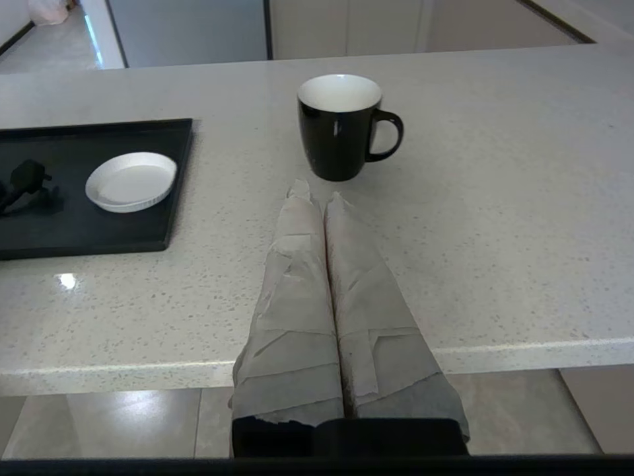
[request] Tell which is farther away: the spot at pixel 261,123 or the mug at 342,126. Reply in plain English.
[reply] That would be the spot at pixel 261,123.
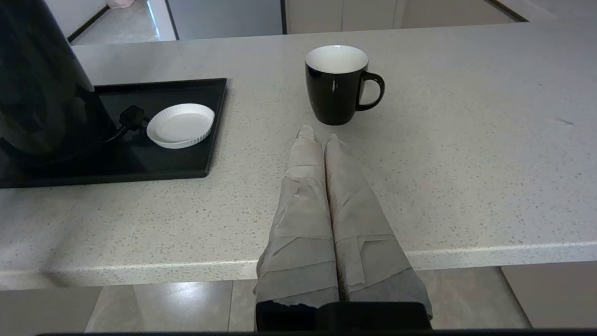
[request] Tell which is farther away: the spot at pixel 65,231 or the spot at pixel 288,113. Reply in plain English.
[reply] That would be the spot at pixel 288,113.
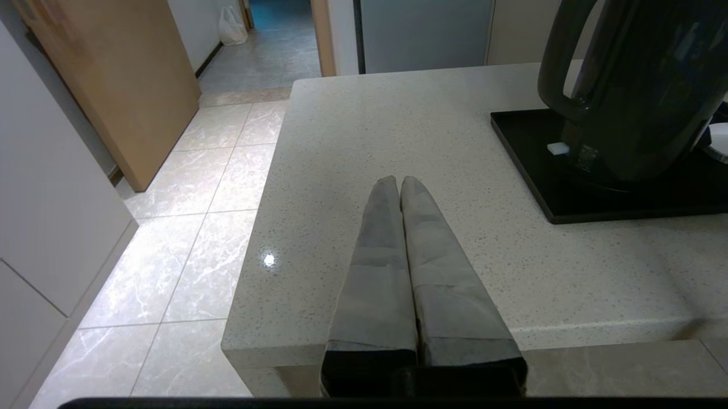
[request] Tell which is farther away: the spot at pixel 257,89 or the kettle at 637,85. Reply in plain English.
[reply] That would be the spot at pixel 257,89.
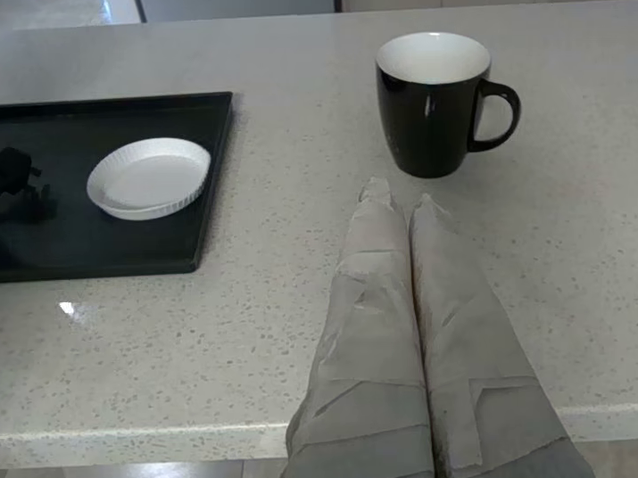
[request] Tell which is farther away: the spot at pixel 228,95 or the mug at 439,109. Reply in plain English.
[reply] That would be the spot at pixel 228,95.
